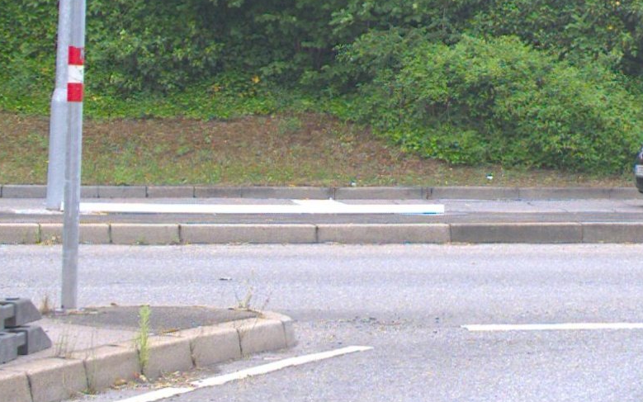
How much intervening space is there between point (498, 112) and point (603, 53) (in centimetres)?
145

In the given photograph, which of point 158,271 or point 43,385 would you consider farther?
point 158,271

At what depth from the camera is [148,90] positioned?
3283cm

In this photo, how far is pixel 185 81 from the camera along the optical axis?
32.9 m

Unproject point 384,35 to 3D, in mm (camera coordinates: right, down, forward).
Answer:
(732, -1930, 33051)

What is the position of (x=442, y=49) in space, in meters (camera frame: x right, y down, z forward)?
(1.37, -1.72, 32.13)

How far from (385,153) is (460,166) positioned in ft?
2.78

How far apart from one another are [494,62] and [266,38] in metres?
3.06

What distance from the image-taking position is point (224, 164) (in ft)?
103

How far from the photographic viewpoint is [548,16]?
3241 cm

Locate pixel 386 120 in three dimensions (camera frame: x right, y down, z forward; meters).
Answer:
(0.74, -0.90, 32.23)

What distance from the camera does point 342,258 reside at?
19.5m

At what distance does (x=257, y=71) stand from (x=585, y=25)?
392 centimetres

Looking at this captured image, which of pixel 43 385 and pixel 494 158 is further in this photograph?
pixel 494 158

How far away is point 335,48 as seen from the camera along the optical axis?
33.5m

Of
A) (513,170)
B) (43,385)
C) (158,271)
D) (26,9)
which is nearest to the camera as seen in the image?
(43,385)

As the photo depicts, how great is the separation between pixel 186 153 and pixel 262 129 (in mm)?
1071

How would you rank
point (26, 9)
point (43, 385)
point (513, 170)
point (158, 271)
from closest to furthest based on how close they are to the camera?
1. point (43, 385)
2. point (158, 271)
3. point (513, 170)
4. point (26, 9)

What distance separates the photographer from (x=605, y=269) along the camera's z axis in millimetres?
19115

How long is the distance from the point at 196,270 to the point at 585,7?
14563mm

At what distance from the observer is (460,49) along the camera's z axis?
105 ft

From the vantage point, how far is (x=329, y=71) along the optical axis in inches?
1311
